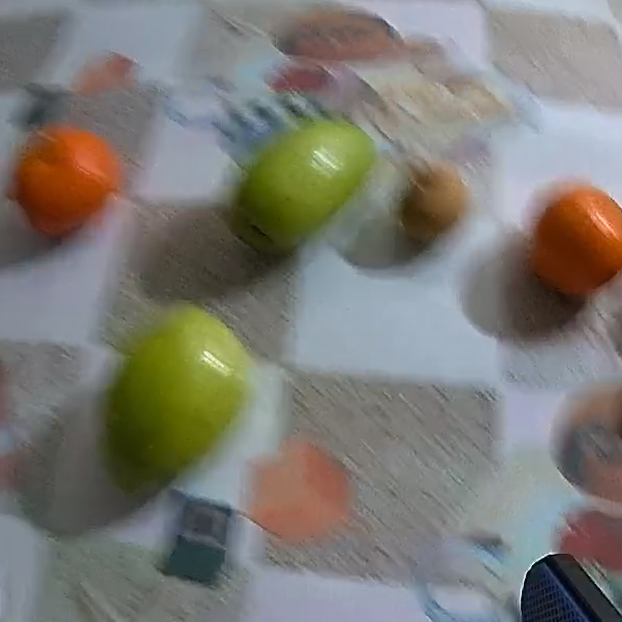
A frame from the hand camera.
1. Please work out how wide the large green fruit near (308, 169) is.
~2.9 centimeters
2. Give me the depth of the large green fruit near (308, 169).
~18.3 centimeters
